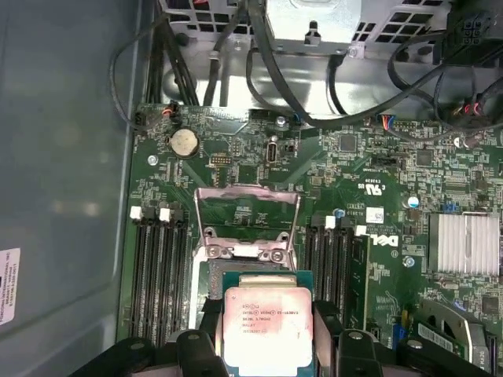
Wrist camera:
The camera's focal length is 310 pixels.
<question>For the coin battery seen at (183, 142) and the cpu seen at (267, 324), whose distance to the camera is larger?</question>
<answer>the coin battery</answer>
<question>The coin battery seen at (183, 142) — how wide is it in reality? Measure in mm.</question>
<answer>22 mm</answer>
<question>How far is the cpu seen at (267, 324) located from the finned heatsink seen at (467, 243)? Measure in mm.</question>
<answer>168 mm</answer>
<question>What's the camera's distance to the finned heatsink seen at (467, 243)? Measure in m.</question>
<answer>0.223 m</answer>
